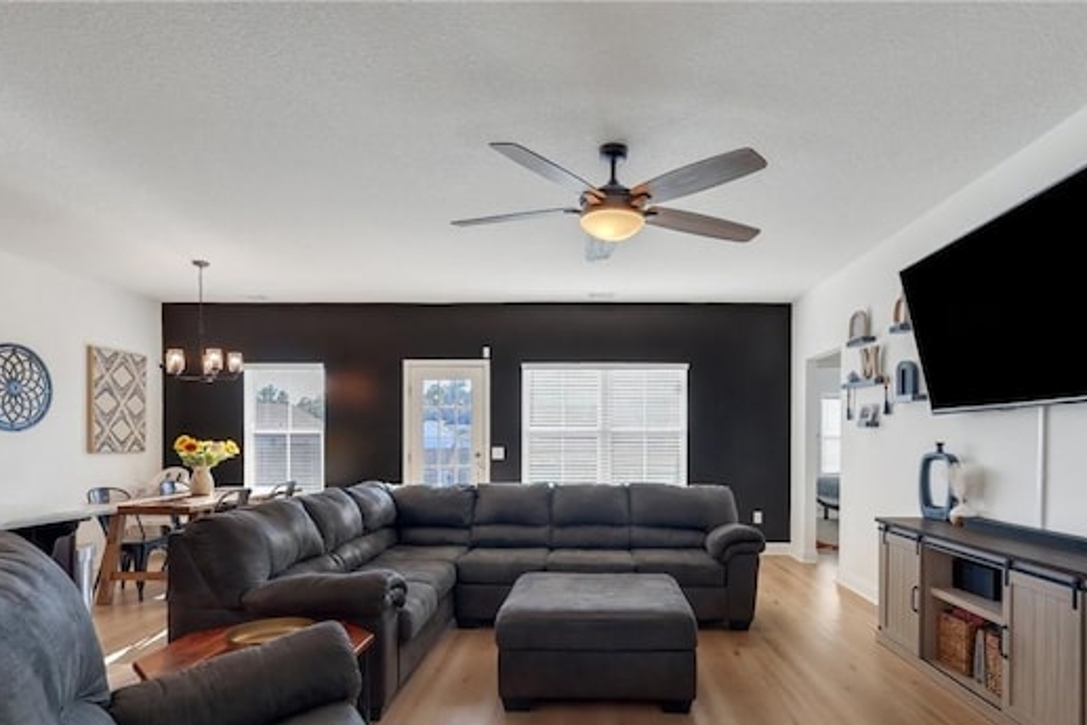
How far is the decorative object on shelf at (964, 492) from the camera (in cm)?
358.8
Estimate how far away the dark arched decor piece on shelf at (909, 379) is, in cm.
426.6
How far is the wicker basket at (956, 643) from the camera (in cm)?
322.4
